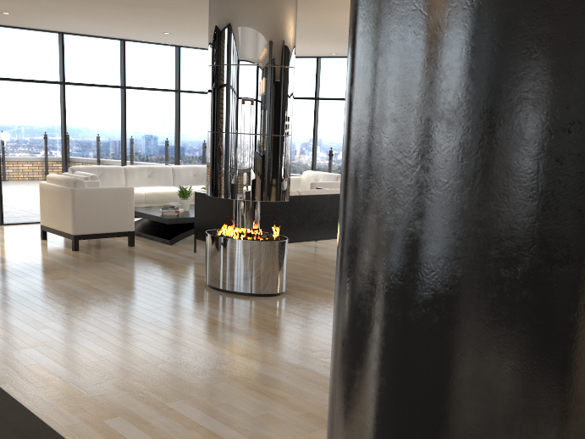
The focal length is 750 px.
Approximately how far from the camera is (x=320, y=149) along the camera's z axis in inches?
532

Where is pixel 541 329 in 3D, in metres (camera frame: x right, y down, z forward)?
(0.62, 0.27, 1.83)

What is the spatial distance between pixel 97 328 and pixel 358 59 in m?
4.26

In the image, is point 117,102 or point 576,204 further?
point 117,102

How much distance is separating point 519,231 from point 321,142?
11.8 meters

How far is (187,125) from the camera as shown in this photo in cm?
1267

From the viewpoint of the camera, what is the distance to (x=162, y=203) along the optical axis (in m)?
11.4

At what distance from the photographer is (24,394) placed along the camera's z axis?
14.0 feet

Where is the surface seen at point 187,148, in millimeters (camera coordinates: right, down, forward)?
(-1762, -1172, 12723)

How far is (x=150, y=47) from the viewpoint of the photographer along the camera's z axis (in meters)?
12.1

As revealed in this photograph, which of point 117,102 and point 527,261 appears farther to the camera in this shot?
point 117,102

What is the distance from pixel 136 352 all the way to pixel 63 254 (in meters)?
3.92

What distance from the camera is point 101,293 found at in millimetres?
6834

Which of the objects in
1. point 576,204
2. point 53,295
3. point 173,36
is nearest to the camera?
point 576,204

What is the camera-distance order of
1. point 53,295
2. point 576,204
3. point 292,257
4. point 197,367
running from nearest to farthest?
point 576,204 < point 197,367 < point 53,295 < point 292,257

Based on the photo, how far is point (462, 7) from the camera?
1.78m

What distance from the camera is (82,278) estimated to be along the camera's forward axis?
7.45 meters

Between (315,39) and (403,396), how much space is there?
30.2 ft

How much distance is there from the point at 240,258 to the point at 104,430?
3.26 m

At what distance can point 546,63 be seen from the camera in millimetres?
1756

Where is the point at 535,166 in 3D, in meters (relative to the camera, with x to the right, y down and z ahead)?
(0.57, -0.12, 1.79)

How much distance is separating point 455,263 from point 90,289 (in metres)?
5.66
